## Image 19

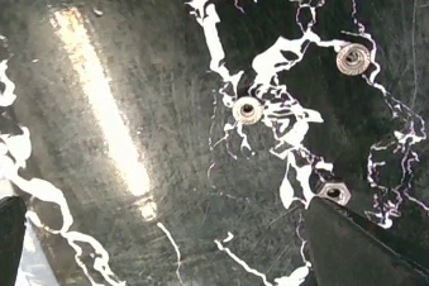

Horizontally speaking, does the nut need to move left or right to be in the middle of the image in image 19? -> Left.
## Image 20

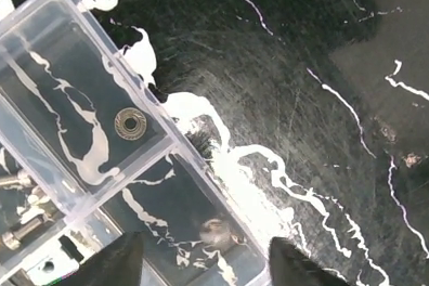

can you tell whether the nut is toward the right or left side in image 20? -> Left.
